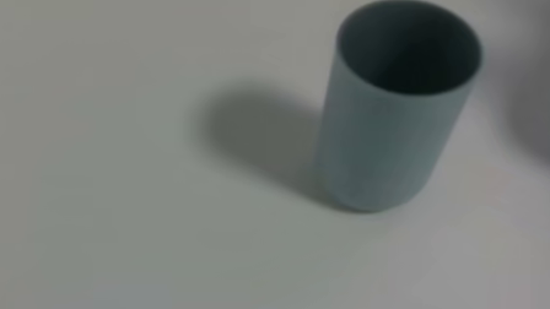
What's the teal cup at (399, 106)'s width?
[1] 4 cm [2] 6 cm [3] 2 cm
[2] 6 cm
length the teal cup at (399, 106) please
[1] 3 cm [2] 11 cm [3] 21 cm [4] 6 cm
[2] 11 cm
